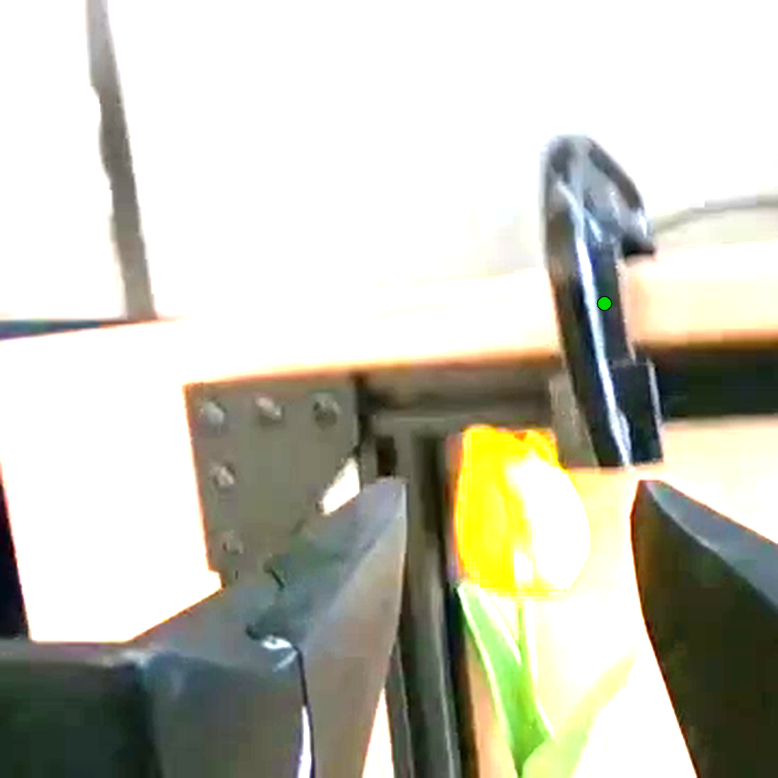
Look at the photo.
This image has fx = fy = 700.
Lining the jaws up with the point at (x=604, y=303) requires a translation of 2.5 cm to the right and 2.0 cm up.
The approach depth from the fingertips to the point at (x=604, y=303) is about 6.5 cm.
